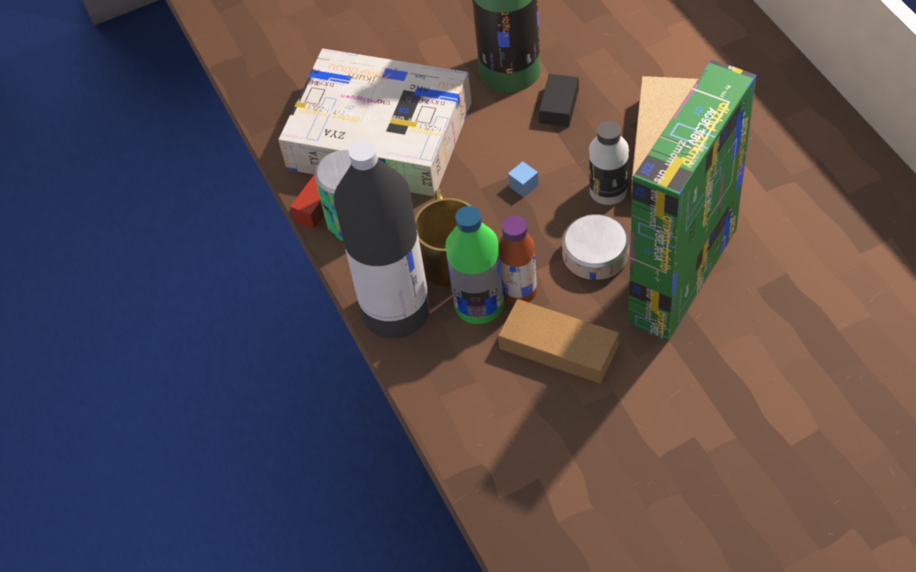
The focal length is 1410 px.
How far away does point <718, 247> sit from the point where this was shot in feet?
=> 5.8 feet
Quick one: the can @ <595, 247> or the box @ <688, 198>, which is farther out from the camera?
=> The can
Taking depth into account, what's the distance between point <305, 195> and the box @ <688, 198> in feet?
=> 1.9 feet
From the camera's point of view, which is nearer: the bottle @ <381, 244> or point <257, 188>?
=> The bottle @ <381, 244>
